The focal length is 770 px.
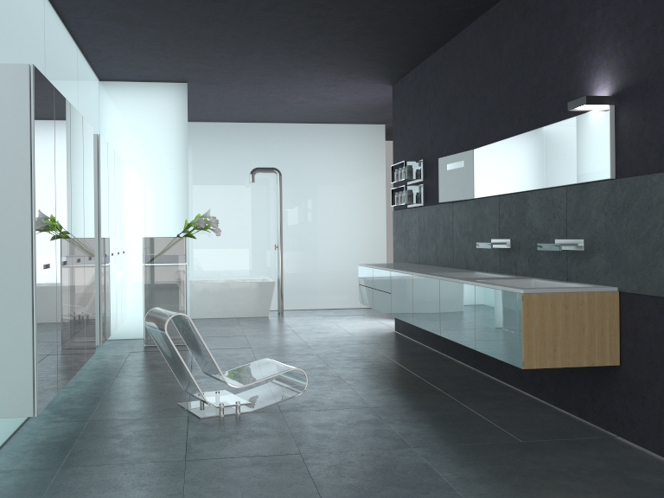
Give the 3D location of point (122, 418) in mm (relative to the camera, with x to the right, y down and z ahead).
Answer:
(-1713, 1388, 6260)

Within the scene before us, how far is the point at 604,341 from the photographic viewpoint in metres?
5.49

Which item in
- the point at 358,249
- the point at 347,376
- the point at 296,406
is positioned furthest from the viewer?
the point at 358,249

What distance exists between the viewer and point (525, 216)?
7037 millimetres

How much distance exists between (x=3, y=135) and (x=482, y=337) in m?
3.81

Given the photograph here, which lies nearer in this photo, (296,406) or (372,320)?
(296,406)

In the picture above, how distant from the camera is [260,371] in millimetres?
6738

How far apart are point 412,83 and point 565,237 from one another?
4990 millimetres

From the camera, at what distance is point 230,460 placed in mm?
5070

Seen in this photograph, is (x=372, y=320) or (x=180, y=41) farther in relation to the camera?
(x=372, y=320)

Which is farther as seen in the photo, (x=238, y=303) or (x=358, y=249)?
(x=358, y=249)

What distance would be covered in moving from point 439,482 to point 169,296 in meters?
6.62

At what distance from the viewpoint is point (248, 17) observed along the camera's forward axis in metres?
8.03

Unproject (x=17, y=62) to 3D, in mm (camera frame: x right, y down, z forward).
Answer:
(-2503, -1484, 6056)

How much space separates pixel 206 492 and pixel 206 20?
17.5 feet

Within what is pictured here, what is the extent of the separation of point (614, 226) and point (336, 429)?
8.33 ft

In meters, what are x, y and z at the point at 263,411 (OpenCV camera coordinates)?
(-0.58, 1.37, 6.47)

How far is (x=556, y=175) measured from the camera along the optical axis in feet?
20.9

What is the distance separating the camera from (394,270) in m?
8.86

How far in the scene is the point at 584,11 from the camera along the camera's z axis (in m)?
5.94

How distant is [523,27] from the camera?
7.05 meters

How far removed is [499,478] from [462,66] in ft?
17.4

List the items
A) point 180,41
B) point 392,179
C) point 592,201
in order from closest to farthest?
point 592,201
point 180,41
point 392,179
